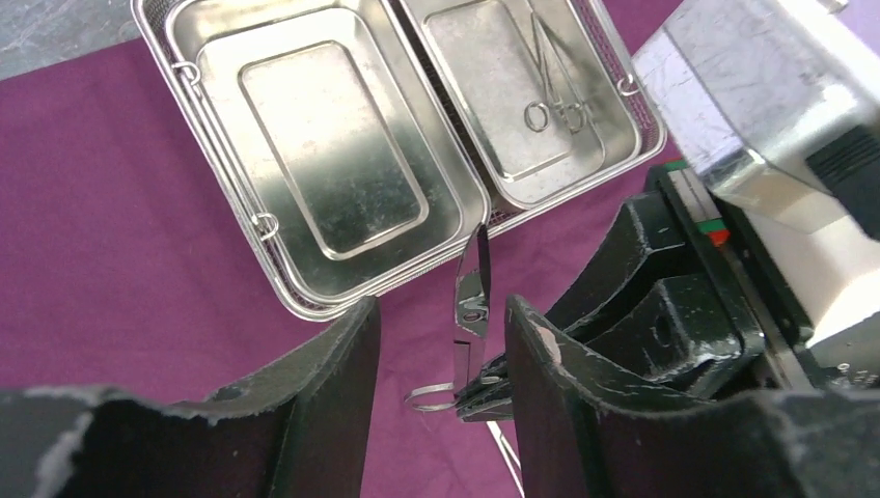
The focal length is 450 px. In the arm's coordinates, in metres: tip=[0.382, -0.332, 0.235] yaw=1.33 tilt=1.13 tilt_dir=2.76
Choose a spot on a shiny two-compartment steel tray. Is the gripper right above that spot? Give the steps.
Shiny two-compartment steel tray: pixel (356, 192)
Going straight down, the gripper lands at: (441, 306)
Offset right in the picture: about -0.014 m
Offset up in the picture: about 0.110 m
Picture right, in the arm's axes = (cos(yaw), sin(yaw)) = (cos(1.33), sin(1.33)) = (0.238, 0.971)
Picture up, in the arm's axes = (-sin(yaw), cos(yaw)) = (-0.971, 0.238)
Move = offset right * picture right + offset up * picture up = -0.014 * (0.238, 0.971) + 0.110 * (-0.971, 0.238) = (-0.110, 0.013) m
Goal = tip + move = (0.382, -0.332) + (-0.110, 0.013) = (0.272, -0.319) m
Distance to move = sqrt((-0.110)^2 + 0.013^2) = 0.111 m
Lined up (within 0.02 m)? 0.111 >= 0.02, so no
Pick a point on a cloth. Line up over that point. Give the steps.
Cloth: pixel (141, 310)
Going straight down, the gripper lands at: (441, 306)
Offset right in the picture: about -0.157 m
Offset up in the picture: about 0.014 m
Picture right, in the arm's axes = (cos(yaw), sin(yaw)) = (cos(1.33), sin(1.33)) = (0.238, 0.971)
Picture up, in the arm's axes = (-sin(yaw), cos(yaw)) = (-0.971, 0.238)
Move = offset right * picture right + offset up * picture up = -0.157 * (0.238, 0.971) + 0.014 * (-0.971, 0.238) = (-0.051, -0.149) m
Goal = tip + move = (0.382, -0.332) + (-0.051, -0.149) = (0.331, -0.481) m
Distance to move = sqrt((-0.051)^2 + (-0.149)^2) = 0.157 m
Lined up already (within 0.02 m)? 0.157 >= 0.02, so no
